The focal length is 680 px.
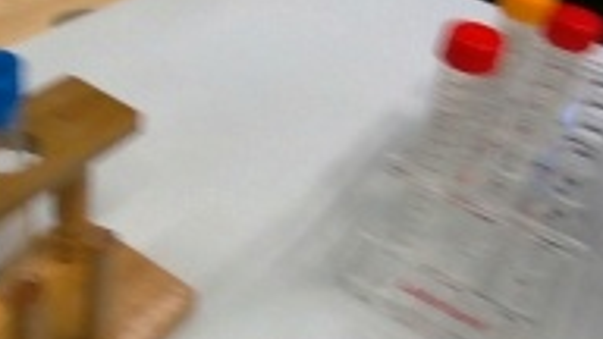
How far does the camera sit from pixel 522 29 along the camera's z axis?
29.4cm

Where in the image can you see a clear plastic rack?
(456, 265)

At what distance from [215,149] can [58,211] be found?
12.5 cm

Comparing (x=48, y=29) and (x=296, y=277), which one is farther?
(x=48, y=29)

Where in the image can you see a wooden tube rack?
[83, 265]

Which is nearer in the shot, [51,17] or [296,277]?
[296,277]

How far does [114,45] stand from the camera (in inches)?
16.73

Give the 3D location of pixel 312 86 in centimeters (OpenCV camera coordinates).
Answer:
(0.6, -5.3, 43.1)

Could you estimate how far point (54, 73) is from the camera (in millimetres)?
389

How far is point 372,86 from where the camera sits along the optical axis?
44.4 centimetres

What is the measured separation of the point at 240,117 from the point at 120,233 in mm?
114

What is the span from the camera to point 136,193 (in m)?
0.327

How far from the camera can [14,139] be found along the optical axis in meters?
0.197

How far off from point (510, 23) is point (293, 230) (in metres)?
0.134

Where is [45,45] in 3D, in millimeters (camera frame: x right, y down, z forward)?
(-160, -77, 410)

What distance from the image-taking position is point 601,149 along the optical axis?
12.00 inches

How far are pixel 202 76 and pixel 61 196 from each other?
186 mm

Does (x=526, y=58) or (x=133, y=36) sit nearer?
(x=526, y=58)

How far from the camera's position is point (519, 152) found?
0.956ft
